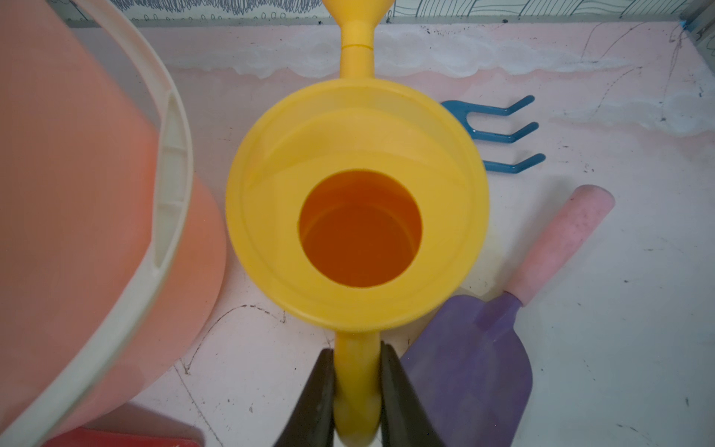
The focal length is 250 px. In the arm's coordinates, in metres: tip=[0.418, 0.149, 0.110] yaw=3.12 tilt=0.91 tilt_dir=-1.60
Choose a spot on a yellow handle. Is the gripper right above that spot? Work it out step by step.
Yellow handle: at (358, 396)
Spot straight below the gripper: (355, 361)
Error right in the picture ≈ 0.001 m
Error up in the picture ≈ -0.009 m
Picture right, in the arm's axes = (cos(yaw), sin(yaw)) = (cos(3.12), sin(3.12)) = (-1.000, 0.022)
Picture up, in the arm's axes = (-sin(yaw), cos(yaw)) = (-0.022, -1.000)
Move = error right × picture right + error up × picture up = 0.001 × (-1.000, 0.022) + (-0.009) × (-0.022, -1.000) = (-0.001, 0.009) m
Target = tip + move = (0.418, 0.149) + (-0.001, 0.009) = (0.417, 0.158) m
Length of the move = √((-0.001)² + 0.009²) = 0.009 m
Lined up (within 0.02 m)? 0.009 < 0.02, so yes
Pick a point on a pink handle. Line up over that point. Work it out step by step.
Pink handle: at (589, 203)
Spot straight below the gripper: (355, 361)
Error right in the picture ≈ 0.172 m
Error up in the picture ≈ 0.094 m
Picture right, in the arm's axes = (cos(yaw), sin(yaw)) = (cos(3.12), sin(3.12)) = (-1.000, 0.022)
Picture up, in the arm's axes = (-sin(yaw), cos(yaw)) = (-0.022, -1.000)
Move = error right × picture right + error up × picture up = 0.172 × (-1.000, 0.022) + 0.094 × (-0.022, -1.000) = (-0.174, -0.090) m
Target = tip + move = (0.418, 0.149) + (-0.174, -0.090) = (0.244, 0.059) m
Length of the move = √((-0.174)² + (-0.090)²) = 0.196 m
Lined up before moving (within 0.02 m)? 0.196 ≥ 0.02, so no
